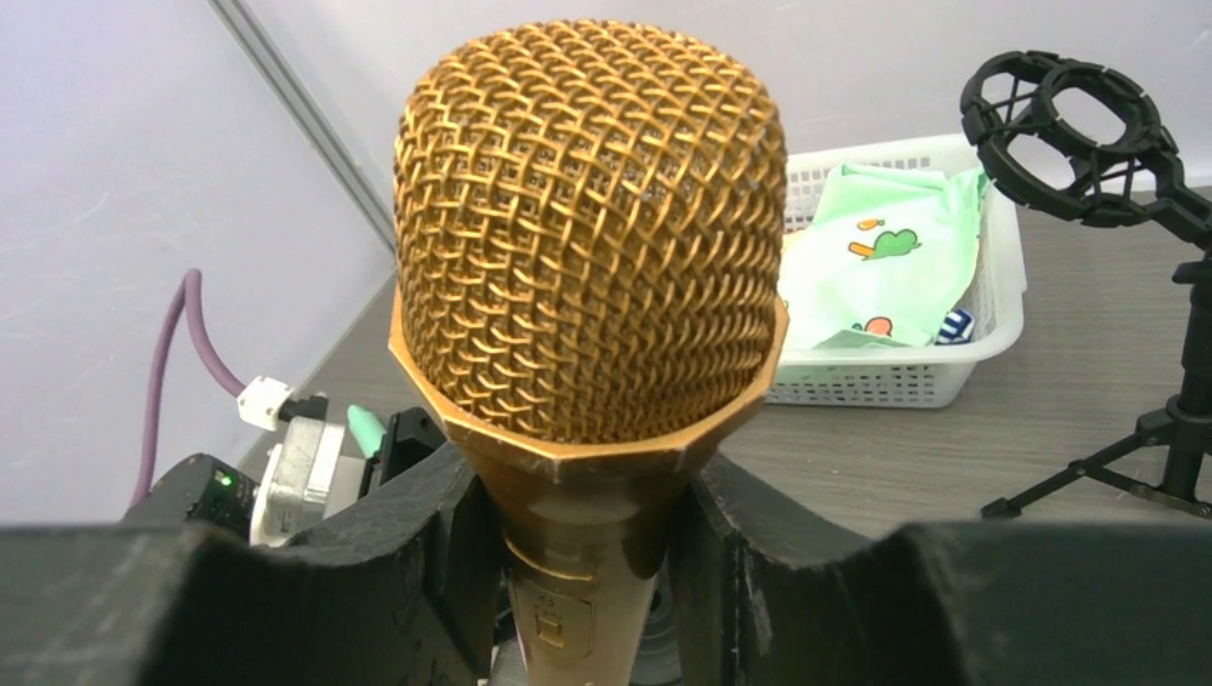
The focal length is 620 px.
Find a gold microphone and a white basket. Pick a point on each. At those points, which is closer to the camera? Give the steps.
Gold microphone: pixel (590, 315), depth ≈ 6.8 cm
White basket: pixel (865, 378), depth ≈ 44.9 cm
Compare the depths: 6.8 < 44.9
Answer: gold microphone
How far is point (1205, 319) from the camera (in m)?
0.28
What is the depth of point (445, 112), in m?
0.07
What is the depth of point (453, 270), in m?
0.07
